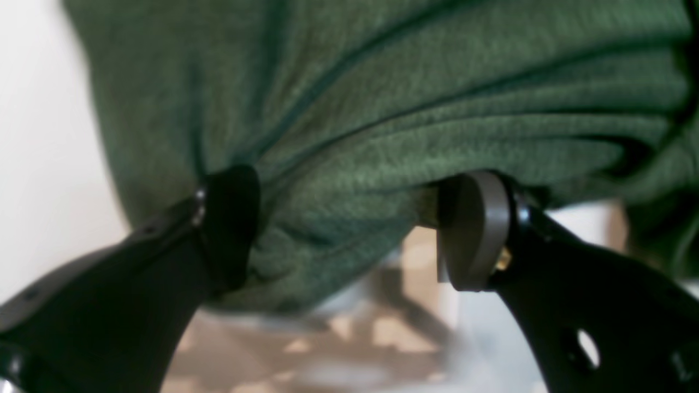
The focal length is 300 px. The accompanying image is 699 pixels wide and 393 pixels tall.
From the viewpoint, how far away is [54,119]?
11.9 cm

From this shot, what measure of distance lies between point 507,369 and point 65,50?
0.233m

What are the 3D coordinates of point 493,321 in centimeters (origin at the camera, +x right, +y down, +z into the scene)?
(6.2, 5.5, 13.4)

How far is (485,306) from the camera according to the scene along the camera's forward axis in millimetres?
133

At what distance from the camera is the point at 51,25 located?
116 mm

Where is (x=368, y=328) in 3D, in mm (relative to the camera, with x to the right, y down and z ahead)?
(6, 60, 138)

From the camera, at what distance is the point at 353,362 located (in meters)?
0.140

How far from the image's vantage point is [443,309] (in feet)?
0.442

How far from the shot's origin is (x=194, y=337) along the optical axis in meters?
0.144

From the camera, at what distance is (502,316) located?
134 mm

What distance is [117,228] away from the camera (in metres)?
0.128

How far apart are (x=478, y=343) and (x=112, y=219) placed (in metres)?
0.171

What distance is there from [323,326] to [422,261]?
0.182ft

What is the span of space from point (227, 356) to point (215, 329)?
0.015 metres
